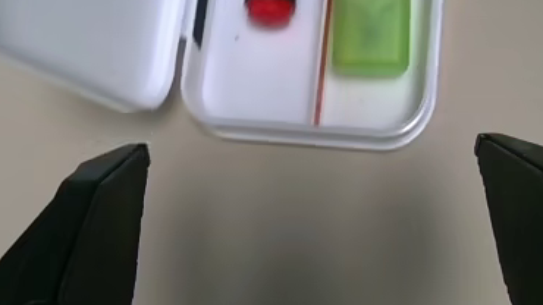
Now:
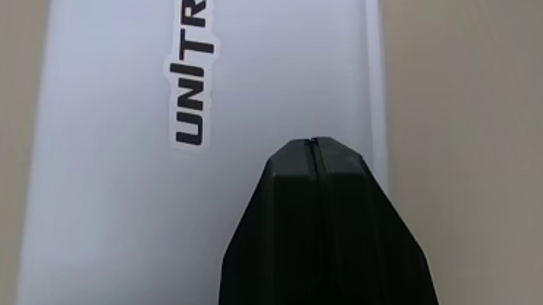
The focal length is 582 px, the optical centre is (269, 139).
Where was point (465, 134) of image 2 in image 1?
out of view
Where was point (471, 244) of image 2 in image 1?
[496, 7]
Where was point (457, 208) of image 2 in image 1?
out of view
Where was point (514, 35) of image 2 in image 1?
out of view
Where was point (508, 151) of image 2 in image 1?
out of view
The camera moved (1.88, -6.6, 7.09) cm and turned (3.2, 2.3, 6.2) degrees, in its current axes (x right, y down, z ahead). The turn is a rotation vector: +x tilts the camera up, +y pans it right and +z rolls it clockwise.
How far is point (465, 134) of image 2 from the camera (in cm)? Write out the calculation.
Match in image 1: out of view, so can't triangulate
Estimated depth ~ 14.0 cm
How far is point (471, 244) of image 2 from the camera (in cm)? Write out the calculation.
Match in image 1: (496, 7)
Lens distortion: small
With the camera's turn undone = (496, 7) rotated by (-3.2, -2.3, -6.2) degrees = (454, 21)
Disparity in y = 21 - 244 = -223 px
Pixels from centre = 21 - 139 = -118 px
Depth = (focal length * move down - pixels from centre * move ahead) / disparity = (582 * (-6.6) - (-118) * 7.09) / (-223) = (-3841.2 - (-836.62)) / (-223) = -3004.58 / (-223) = 13.5 cm
